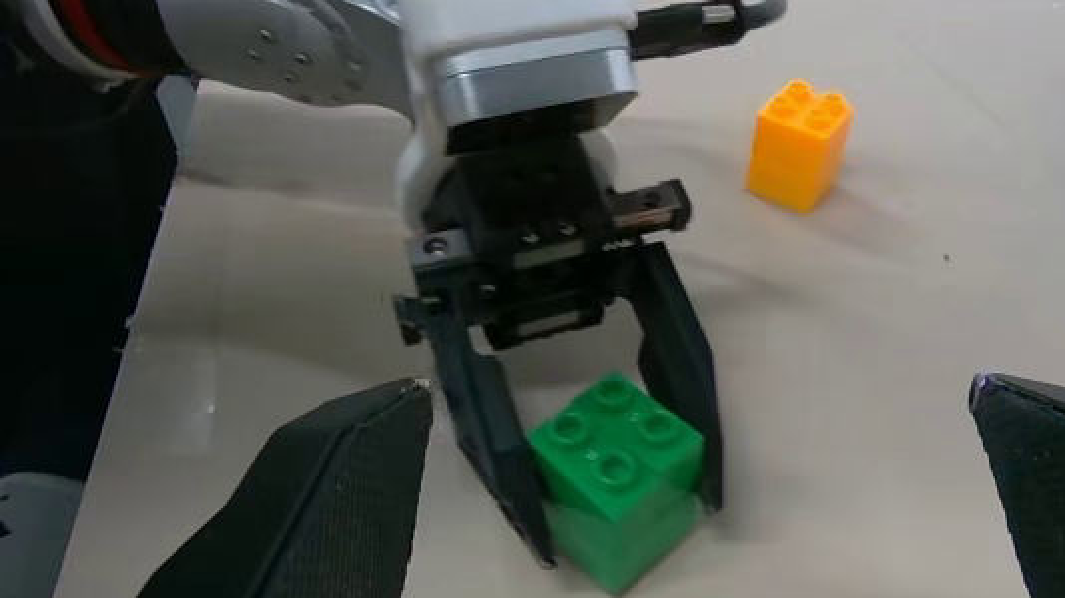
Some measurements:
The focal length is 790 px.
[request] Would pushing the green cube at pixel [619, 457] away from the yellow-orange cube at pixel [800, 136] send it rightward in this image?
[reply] No
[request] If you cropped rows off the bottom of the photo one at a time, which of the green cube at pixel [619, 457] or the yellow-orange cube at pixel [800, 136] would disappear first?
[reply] The green cube
